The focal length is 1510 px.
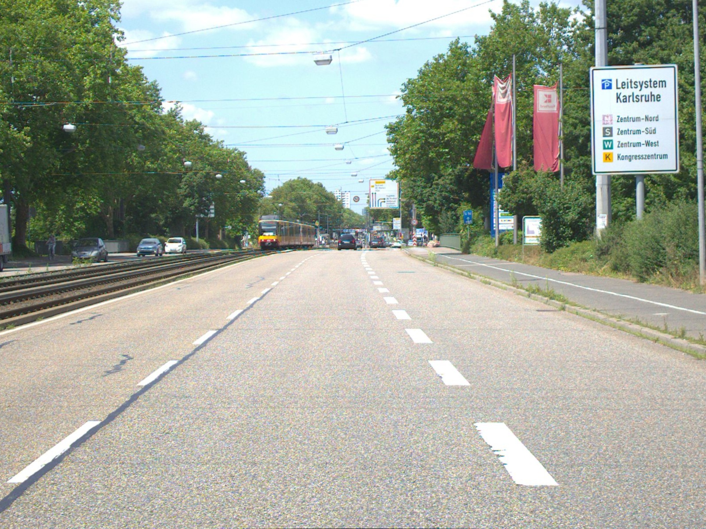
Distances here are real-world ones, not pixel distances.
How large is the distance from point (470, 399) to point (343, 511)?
5.46 m

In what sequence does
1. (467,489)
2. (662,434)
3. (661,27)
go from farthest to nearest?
(661,27) > (662,434) > (467,489)

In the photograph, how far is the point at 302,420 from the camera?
11.8 m

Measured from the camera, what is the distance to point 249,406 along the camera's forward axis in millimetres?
12880

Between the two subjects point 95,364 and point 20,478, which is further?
point 95,364

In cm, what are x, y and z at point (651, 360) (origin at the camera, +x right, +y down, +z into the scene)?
(345, 111, 1747)

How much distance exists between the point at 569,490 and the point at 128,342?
11601mm

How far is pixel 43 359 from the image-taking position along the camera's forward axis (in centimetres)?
1709

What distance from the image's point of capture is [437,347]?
18.9 m

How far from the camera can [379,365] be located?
54.3ft

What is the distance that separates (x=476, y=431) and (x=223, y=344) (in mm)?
8593

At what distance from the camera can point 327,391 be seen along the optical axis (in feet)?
45.9

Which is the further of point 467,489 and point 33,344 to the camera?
point 33,344

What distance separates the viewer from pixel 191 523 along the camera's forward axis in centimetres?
772

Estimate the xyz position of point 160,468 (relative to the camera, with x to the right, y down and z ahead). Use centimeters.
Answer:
(-120, 126, 941)

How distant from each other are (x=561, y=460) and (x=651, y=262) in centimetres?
2893

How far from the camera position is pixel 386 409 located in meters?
12.6

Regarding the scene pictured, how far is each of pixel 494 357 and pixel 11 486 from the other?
379 inches

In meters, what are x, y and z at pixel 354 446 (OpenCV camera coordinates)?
(0.01, 1.26, 10.51)

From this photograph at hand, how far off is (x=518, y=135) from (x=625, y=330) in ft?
171

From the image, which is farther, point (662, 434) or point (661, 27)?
point (661, 27)

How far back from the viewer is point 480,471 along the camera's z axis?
9.38 m

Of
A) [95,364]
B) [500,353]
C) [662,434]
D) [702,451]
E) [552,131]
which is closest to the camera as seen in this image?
[702,451]
